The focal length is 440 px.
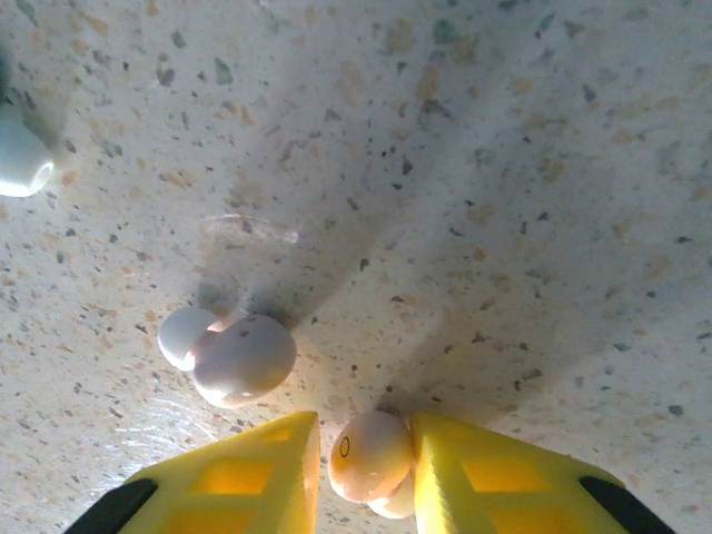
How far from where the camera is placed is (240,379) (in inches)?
3.11

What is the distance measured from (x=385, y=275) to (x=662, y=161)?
0.044 m

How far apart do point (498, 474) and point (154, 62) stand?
8.5 centimetres

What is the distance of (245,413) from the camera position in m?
0.104

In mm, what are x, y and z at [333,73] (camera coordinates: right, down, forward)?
(-3, -28, 62)

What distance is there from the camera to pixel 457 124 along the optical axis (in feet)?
0.202

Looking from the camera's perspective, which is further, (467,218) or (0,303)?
(0,303)

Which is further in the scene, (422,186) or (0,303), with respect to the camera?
(0,303)

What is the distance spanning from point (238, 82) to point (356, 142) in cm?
2.0

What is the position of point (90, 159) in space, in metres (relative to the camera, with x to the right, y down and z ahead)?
(-0.048, -0.020, 0.078)

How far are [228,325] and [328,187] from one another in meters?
0.037

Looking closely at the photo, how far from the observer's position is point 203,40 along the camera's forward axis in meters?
0.064

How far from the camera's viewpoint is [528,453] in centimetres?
7.0

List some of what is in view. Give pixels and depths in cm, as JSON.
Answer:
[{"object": "pink earbud", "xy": [371, 454], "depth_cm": 8.3}]

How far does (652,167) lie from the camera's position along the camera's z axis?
59mm

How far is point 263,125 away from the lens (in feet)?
0.223

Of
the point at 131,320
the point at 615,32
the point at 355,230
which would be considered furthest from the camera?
the point at 131,320

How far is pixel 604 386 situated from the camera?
7.8cm
